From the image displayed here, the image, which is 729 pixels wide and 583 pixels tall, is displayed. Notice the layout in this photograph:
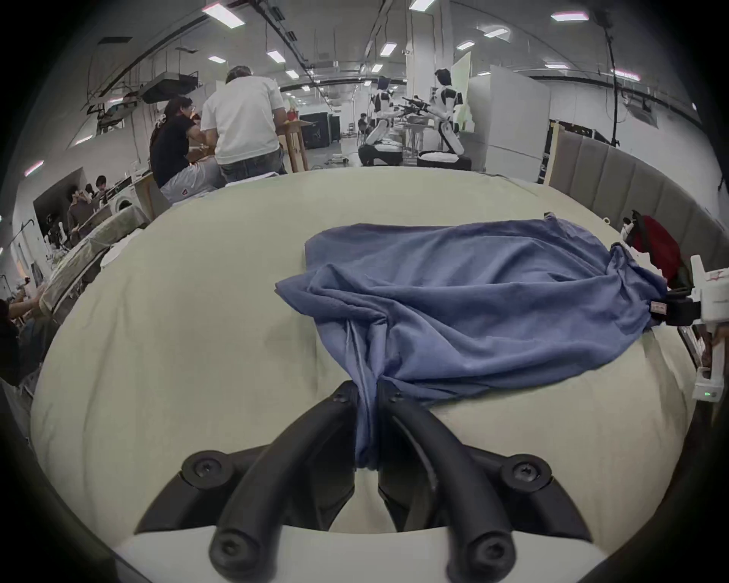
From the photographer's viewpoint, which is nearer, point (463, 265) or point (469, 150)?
point (463, 265)

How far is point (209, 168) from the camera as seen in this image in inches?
37.55

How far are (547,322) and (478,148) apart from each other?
3417 mm

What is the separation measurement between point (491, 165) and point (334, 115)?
5.425 meters

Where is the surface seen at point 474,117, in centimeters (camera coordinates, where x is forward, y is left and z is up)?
(223.3, -161.8, 258.2)

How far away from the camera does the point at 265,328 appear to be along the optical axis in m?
0.193

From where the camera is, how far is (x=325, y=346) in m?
0.159

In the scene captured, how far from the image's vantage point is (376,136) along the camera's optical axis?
2.852m

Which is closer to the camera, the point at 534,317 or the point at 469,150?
the point at 534,317

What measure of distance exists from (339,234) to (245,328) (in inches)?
6.23

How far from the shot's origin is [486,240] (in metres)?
0.264

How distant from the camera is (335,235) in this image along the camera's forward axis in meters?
0.268

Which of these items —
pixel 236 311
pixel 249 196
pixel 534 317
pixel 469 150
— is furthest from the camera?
pixel 469 150

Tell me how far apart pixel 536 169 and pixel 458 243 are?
11.524 ft

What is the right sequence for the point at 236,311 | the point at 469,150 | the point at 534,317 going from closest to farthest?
the point at 534,317
the point at 236,311
the point at 469,150

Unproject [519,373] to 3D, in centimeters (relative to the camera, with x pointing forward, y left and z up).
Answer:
(13.1, -11.9, -6.3)

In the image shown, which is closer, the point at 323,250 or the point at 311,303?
the point at 311,303

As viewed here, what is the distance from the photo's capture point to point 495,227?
28.6cm

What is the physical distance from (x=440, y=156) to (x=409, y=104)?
807 mm

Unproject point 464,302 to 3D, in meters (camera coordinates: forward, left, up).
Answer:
(0.168, -0.083, -0.009)

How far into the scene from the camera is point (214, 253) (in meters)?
0.310

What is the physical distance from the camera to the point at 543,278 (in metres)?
0.198

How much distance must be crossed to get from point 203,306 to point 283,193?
17.03 inches
